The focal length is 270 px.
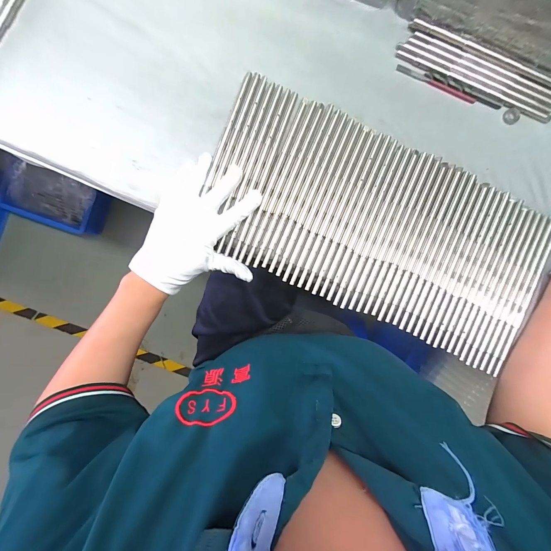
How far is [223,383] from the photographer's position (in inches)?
9.05

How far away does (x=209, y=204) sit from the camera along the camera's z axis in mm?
311

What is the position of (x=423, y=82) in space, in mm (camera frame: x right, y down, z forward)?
(184, -240, 331)

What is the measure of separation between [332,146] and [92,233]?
0.969m

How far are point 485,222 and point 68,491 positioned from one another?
1.614 feet

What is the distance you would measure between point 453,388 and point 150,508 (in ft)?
2.450

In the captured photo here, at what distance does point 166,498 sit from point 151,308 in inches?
7.56

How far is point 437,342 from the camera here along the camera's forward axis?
1.101ft

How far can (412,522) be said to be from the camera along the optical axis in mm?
140

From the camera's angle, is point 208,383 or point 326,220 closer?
point 208,383

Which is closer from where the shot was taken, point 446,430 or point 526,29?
point 446,430

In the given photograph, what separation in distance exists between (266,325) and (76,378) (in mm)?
245

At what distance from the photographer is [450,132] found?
0.332 meters

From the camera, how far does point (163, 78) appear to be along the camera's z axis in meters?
0.318

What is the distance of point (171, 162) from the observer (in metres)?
0.317

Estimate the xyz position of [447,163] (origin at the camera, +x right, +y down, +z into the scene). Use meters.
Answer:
(0.214, -0.139, 0.332)

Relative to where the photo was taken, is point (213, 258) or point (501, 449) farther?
point (213, 258)

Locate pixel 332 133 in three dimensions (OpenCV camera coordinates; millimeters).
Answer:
(70, -174, 326)

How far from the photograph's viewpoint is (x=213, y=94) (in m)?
0.319

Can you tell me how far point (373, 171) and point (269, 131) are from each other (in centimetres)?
13.6

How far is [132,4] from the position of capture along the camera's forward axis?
12.10 inches
